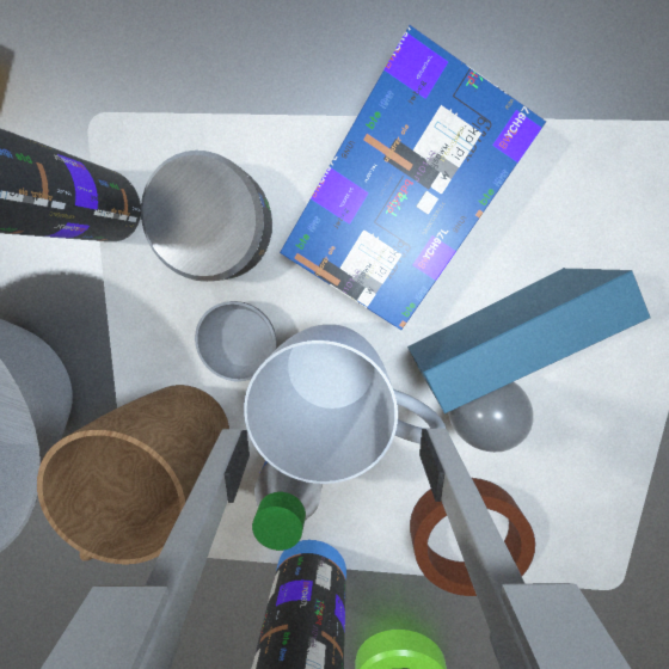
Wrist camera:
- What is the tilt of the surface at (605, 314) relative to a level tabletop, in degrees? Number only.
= 0
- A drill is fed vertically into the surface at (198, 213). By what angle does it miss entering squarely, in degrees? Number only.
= 0
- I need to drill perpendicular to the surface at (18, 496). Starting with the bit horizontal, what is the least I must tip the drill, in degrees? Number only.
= 31
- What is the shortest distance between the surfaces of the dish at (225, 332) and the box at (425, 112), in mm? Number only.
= 46
